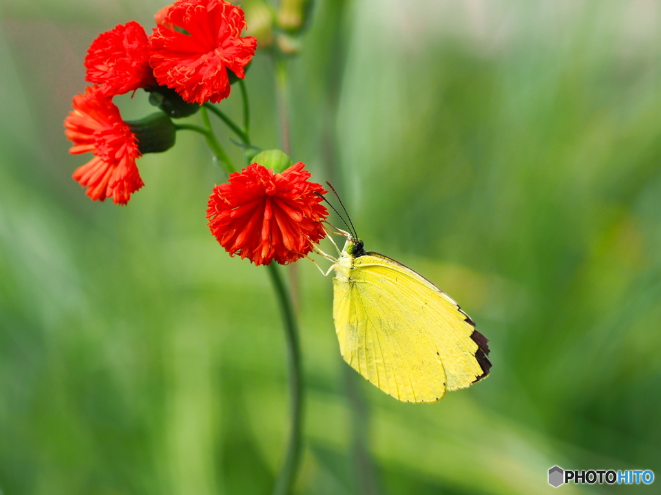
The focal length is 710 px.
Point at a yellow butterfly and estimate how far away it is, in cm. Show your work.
Position in the image: (403, 327)
Opposite edges: (320, 252), (465, 386)
Size in pixels = sqrt((465 - 320)^2 + (386 - 252)^2) = 197 px
True size: about 2.4 cm
Distance = focal length * true size / size in pixels = 710 * 2.4 / 197 = 8.6 cm
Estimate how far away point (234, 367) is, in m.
0.12
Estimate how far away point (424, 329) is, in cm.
8.6
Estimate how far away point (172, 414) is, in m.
0.11
